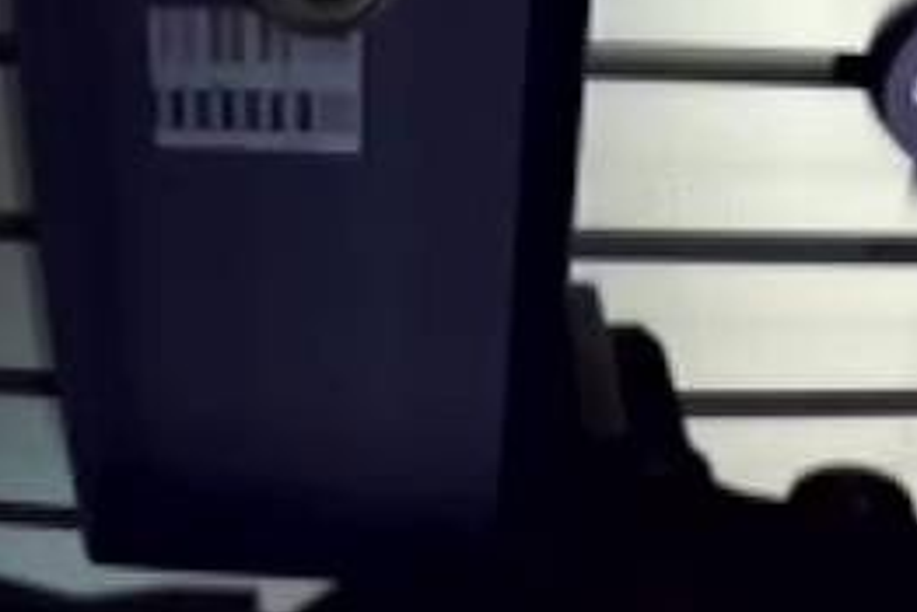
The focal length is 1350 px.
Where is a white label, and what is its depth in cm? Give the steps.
Location: (253, 82)
Opposite edges: (152, 80), (358, 80)
Span in the image = 358 − 152 = 206 px
Actual span ≈ 4.9 cm
Depth = focal length × actual span ÷ span in the image = 1350 × 4.9 ÷ 206 = 32.1 cm
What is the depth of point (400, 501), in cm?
36.6
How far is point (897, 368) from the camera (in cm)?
35.7
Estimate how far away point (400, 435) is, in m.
0.36
